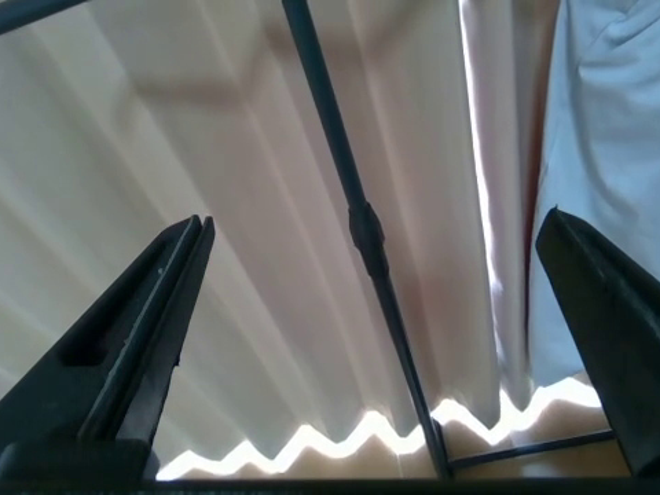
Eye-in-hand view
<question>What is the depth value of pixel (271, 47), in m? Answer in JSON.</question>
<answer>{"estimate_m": 0.528}</answer>
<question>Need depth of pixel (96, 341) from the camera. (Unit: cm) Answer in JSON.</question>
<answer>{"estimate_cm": 11.4}</answer>
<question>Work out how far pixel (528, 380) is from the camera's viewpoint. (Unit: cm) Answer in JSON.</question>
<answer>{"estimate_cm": 98.7}</answer>
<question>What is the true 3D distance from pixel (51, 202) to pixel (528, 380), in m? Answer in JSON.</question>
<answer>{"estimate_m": 0.962}</answer>
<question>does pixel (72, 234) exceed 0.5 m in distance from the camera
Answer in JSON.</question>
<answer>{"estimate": true}</answer>
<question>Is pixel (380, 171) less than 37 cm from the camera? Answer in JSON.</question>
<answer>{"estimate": false}</answer>
